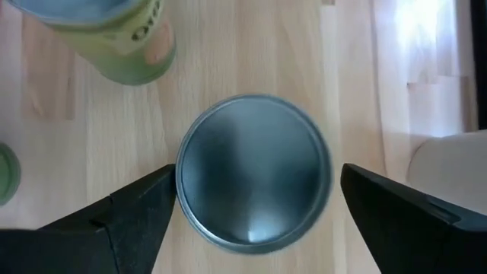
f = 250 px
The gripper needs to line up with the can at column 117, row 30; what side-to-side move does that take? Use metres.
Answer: 0.067 metres left.
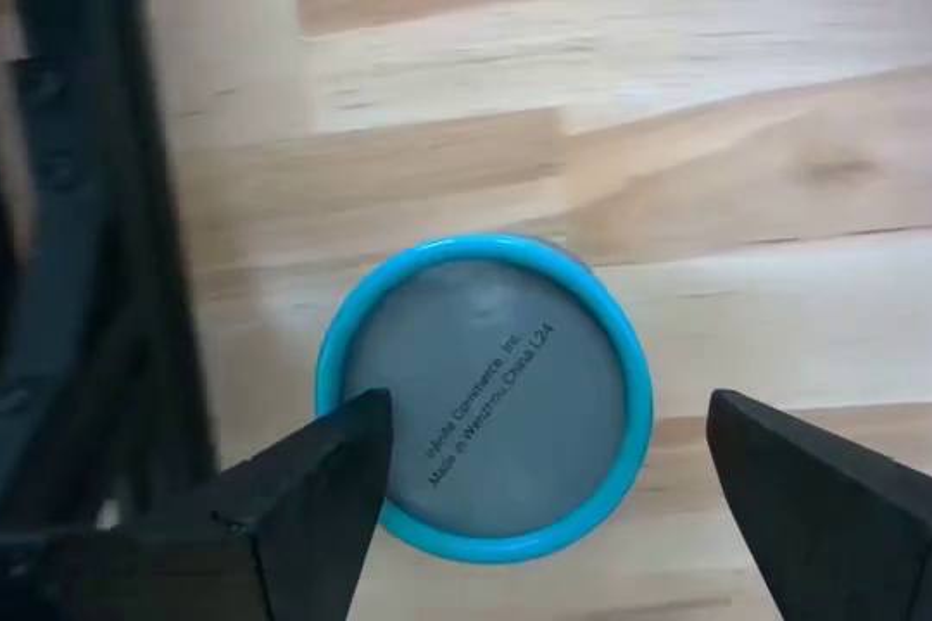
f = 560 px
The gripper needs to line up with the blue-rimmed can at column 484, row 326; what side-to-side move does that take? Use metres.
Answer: 0.014 metres left.
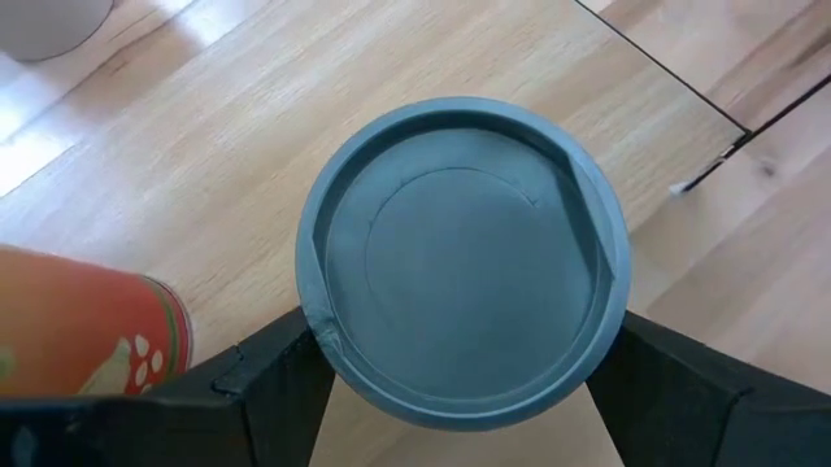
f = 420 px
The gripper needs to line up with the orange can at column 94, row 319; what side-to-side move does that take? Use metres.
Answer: 0.105 metres left.
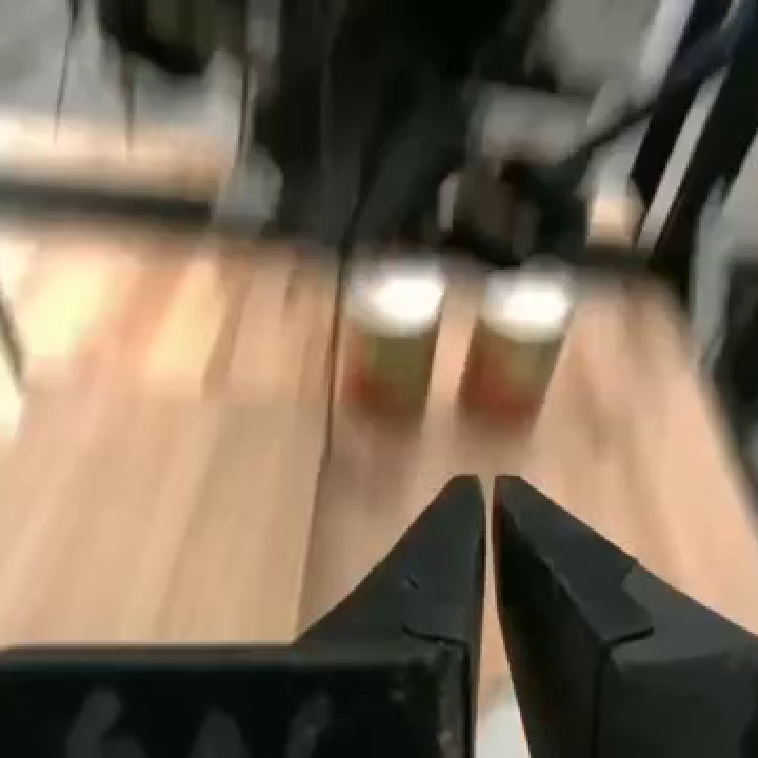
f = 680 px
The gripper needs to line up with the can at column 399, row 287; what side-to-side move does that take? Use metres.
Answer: 0.029 metres left.
